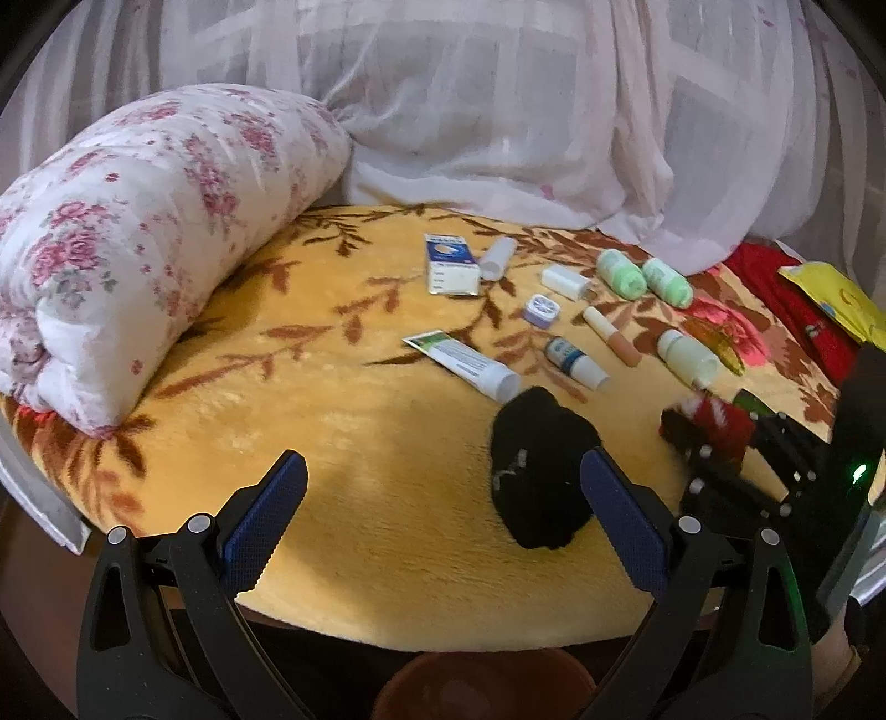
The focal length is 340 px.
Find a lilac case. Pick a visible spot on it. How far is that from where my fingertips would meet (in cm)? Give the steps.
Where the fingertips would meet: pixel (445, 448), depth ≈ 13.1 cm
Lilac case: pixel (541, 309), depth ≈ 32.6 cm
Ahead = object depth − fingertip depth = 32.6 − 13.1 = 19.5 cm
Right of the fingertips ≈ 9.4 cm
Down from the fingertips ≈ -8.4 cm
Distance = √(ahead² + right² + down²) = √(19.5² + 9.4² + (-8.4)²) = 23.2 cm
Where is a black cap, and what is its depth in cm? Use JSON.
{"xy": [539, 471], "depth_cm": 12.5}
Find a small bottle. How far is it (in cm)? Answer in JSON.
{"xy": [575, 362], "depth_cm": 26.6}
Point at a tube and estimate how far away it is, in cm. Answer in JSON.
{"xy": [464, 366], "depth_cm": 23.5}
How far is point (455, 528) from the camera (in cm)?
14.8
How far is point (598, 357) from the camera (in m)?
0.304
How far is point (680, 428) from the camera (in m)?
0.169
